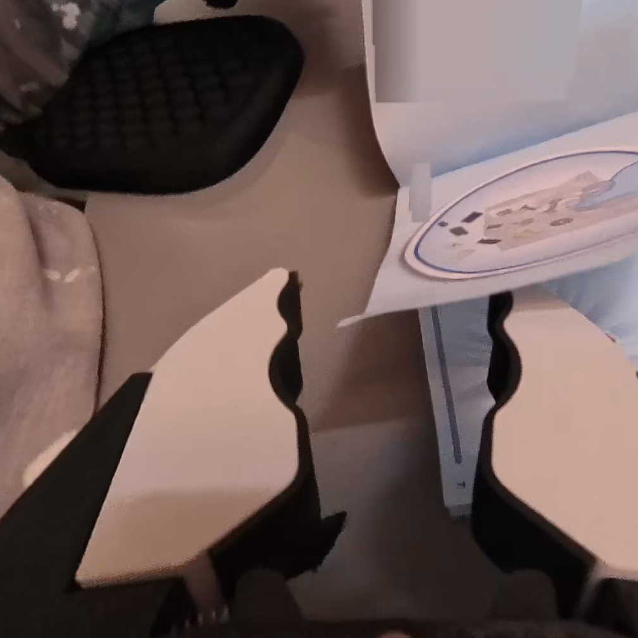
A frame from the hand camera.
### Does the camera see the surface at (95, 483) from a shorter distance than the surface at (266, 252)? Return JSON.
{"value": true}

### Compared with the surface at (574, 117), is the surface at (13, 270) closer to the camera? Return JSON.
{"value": false}

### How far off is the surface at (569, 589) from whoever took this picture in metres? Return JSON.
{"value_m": 0.06}

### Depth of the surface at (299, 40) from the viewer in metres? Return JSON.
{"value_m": 0.32}

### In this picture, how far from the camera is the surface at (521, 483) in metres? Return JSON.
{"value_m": 0.07}

